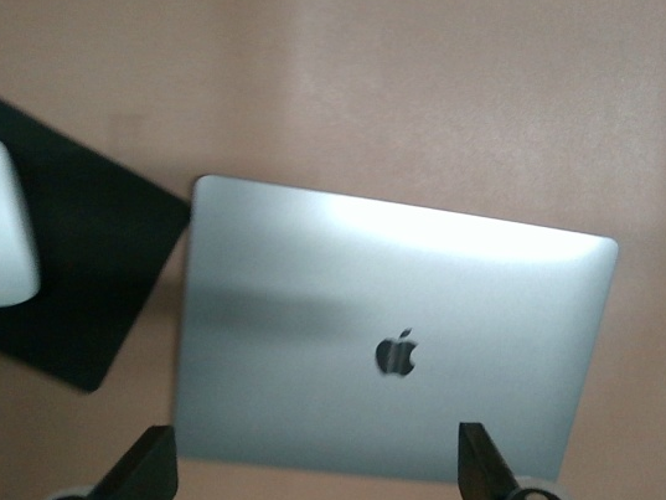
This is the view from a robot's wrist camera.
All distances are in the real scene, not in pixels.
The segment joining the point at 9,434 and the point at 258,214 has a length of 25 cm.
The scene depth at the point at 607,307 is 36 cm.
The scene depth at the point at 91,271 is 33 cm.
